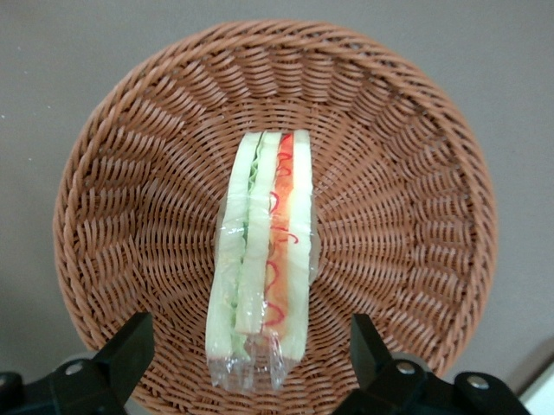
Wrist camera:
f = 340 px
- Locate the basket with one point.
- (129, 215)
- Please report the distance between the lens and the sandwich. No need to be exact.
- roughly 17 centimetres
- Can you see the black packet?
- no
